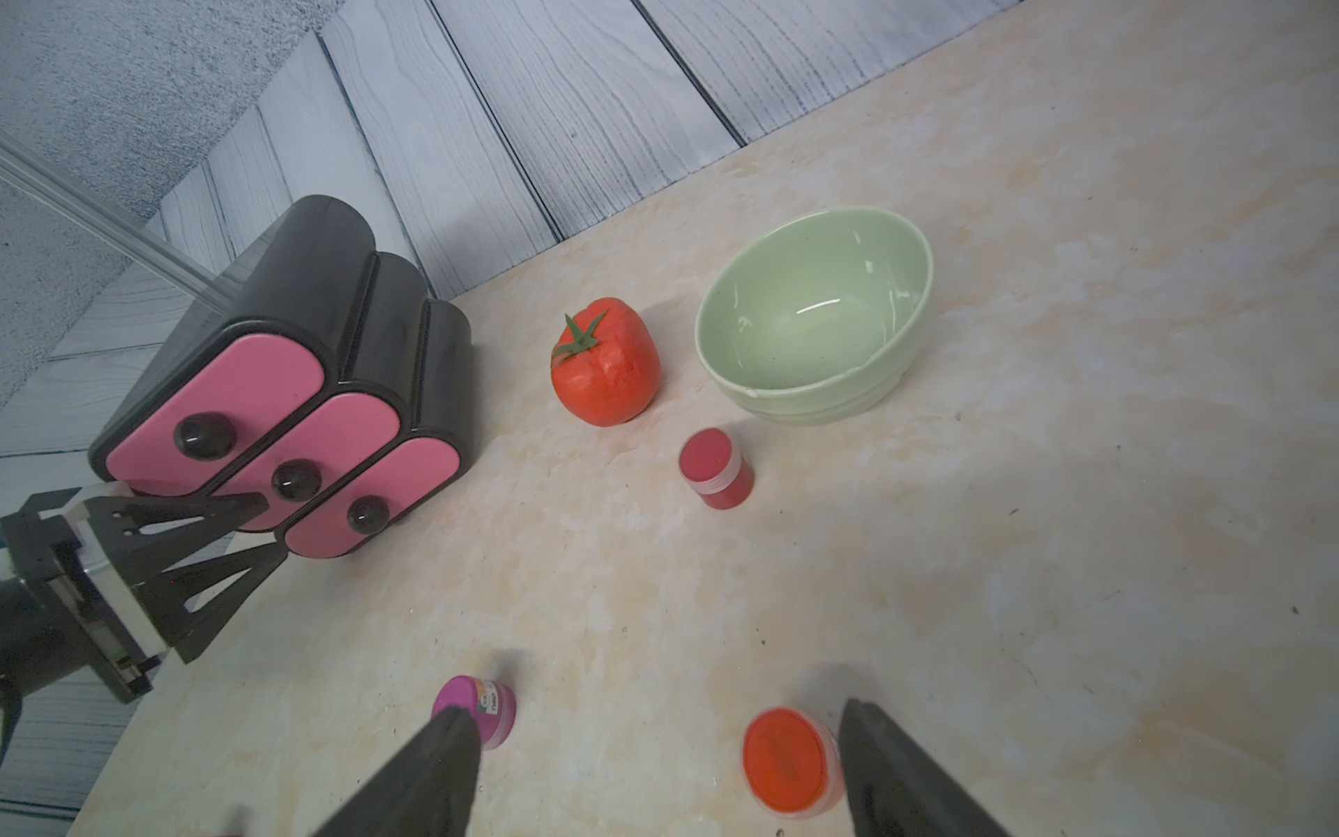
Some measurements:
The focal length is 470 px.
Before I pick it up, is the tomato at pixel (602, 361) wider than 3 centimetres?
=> Yep.
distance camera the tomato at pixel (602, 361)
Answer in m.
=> Around 0.293 metres.
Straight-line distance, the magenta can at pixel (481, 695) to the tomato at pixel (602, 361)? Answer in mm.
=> Around 189 millimetres.
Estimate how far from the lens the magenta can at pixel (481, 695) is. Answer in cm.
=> Around 25.5 centimetres.
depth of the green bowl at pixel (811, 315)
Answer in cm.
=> Around 27.6 centimetres.
